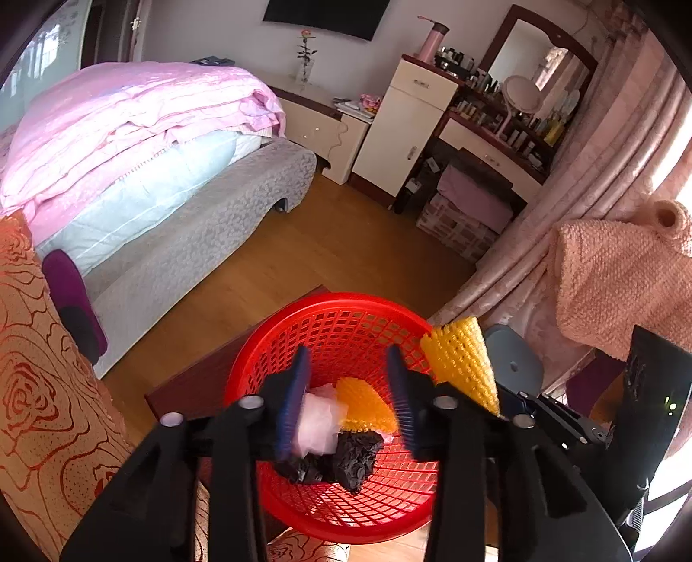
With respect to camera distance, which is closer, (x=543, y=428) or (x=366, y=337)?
(x=543, y=428)

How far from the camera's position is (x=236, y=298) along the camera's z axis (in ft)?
2.630

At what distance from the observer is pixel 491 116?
1.023m

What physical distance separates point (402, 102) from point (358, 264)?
773mm

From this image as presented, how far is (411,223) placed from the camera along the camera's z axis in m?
1.375

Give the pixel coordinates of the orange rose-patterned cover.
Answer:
(43, 389)

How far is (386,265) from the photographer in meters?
1.111

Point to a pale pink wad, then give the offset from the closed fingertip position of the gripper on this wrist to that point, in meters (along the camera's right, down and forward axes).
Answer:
(320, 425), offset (-0.025, 0.097, 0.102)

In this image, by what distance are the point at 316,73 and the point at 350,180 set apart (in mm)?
850

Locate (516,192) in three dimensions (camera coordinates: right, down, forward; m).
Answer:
(0.764, -0.431, 0.962)

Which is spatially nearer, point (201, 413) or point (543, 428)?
point (543, 428)

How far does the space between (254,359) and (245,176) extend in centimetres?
72.0

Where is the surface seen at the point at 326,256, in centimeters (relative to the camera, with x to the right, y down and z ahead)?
(-7.7, -12.4, 103.3)

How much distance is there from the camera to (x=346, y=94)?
4.454 feet

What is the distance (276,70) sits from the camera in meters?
1.430

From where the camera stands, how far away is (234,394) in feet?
0.501

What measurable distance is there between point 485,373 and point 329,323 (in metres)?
0.144

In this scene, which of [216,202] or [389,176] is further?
[389,176]

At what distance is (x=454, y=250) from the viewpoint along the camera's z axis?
1.355 metres
